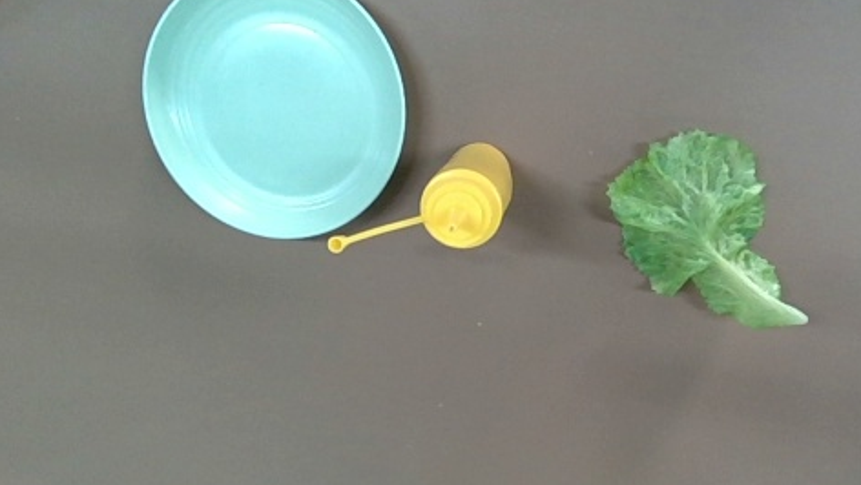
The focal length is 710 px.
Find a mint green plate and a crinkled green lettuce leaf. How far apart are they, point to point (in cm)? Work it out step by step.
Mint green plate: pixel (276, 99), depth ≈ 53.5 cm
Crinkled green lettuce leaf: pixel (692, 221), depth ≈ 52.4 cm
Offset in the image plane ≈ 32.7 cm
Depth offset = 53.5 - 52.4 = 1.1 cm
Distance = √(offset in the image plane² + depth offset²) = √(32.7² + 1.1²) = 32.7 cm
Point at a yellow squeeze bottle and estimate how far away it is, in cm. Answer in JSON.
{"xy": [466, 196], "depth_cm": 40.2}
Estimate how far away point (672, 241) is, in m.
0.534
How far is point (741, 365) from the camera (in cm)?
57.5
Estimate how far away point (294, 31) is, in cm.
51.9
